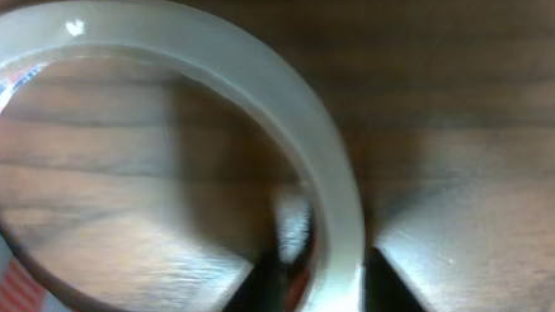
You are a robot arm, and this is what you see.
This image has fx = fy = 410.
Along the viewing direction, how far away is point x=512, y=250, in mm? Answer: It's about 95 mm away.
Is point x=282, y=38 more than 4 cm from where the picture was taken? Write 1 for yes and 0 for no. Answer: 1
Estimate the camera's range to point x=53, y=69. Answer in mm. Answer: 86 mm from the camera.
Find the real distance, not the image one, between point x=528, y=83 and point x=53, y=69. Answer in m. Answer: Roughly 0.096 m in a straight line.
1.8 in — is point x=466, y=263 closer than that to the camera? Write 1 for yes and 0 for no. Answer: 0
